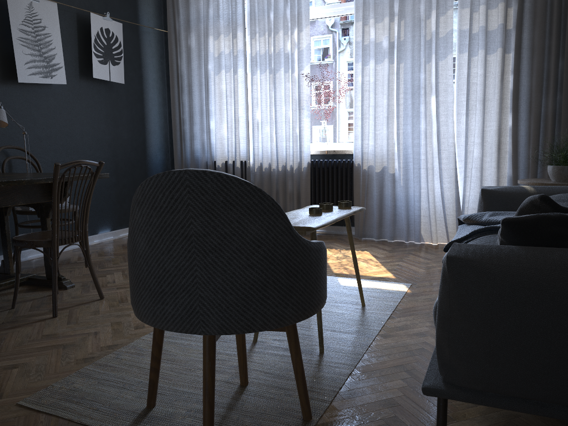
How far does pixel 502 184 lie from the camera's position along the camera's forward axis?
4081 millimetres

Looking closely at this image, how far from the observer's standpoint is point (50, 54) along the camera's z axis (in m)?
4.04

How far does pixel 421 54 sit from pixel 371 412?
11.3ft

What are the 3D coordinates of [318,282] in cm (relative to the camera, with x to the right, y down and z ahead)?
(11, 19, 149)

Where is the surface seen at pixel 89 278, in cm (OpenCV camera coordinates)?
(-134, 40, 337)

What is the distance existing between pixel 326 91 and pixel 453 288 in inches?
161

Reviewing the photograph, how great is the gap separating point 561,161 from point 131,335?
9.31 ft

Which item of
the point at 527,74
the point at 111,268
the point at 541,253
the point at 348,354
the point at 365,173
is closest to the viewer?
the point at 541,253

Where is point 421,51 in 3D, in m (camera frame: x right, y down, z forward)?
(1.18, -1.45, 4.22)

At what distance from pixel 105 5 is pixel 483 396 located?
15.7ft

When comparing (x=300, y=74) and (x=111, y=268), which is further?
(x=300, y=74)

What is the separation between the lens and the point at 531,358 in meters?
1.16

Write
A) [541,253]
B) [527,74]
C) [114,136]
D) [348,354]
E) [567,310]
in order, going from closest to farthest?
[567,310] → [541,253] → [348,354] → [527,74] → [114,136]

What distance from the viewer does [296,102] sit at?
4.75 metres

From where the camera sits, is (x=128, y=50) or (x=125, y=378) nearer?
(x=125, y=378)

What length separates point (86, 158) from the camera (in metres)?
4.55

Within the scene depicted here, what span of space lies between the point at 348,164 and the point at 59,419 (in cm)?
355

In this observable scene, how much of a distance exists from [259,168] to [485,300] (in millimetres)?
3987

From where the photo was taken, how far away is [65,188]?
3.01 m

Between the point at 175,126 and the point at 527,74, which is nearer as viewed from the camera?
the point at 527,74

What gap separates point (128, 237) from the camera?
4.74 feet

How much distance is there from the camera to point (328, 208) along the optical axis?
8.07 ft

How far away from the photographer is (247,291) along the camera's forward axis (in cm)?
133
